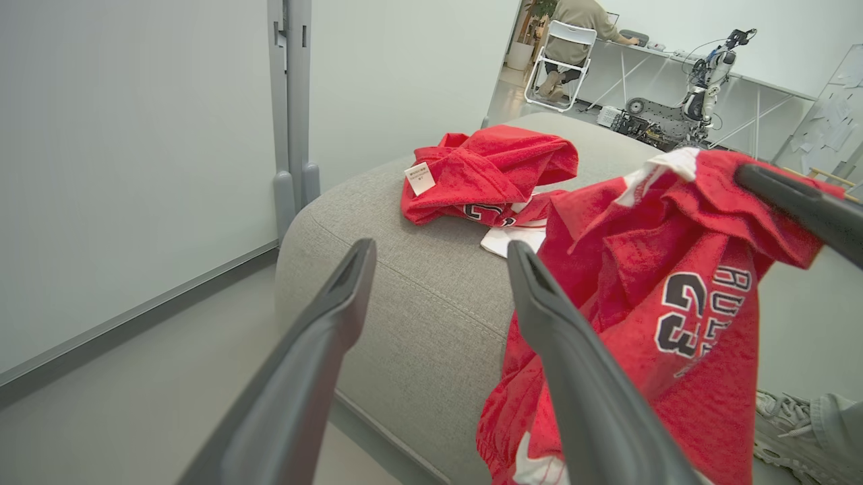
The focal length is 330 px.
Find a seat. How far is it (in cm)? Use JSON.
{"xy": [568, 32], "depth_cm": 281.0}
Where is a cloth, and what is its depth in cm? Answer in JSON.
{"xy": [489, 166], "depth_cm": 33.5}
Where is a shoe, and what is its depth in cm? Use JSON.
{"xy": [777, 435], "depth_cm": 58.2}
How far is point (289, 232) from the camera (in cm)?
42.0
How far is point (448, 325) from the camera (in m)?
0.316
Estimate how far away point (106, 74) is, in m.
0.366
